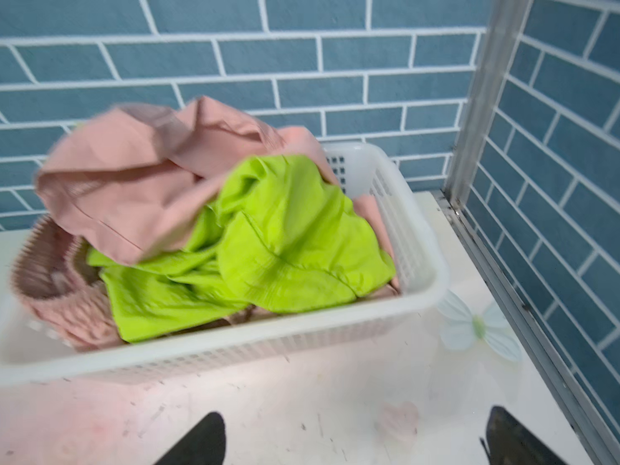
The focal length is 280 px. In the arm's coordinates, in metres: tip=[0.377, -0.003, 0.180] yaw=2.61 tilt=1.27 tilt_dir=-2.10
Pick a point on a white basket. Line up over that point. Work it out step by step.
White basket: pixel (203, 347)
Going straight down, the gripper lands: below the picture
Error right in the picture: about -0.102 m
Error up in the picture: about 0.073 m
Picture right, in the arm's axes = (cos(yaw), sin(yaw)) = (cos(2.61), sin(2.61)) = (-0.862, 0.507)
Picture up, in the arm's axes = (-sin(yaw), cos(yaw)) = (-0.507, -0.862)
Move = error right * picture right + error up * picture up = -0.102 * (-0.862, 0.507) + 0.073 * (-0.507, -0.862) = (0.051, -0.115) m
Target = tip + move = (0.377, -0.003) + (0.051, -0.115) = (0.428, -0.118) m
Length of the move = sqrt(0.051^2 + (-0.115)^2) = 0.126 m
Lined up to begin with (within 0.02 m)? 0.126 >= 0.02, so no
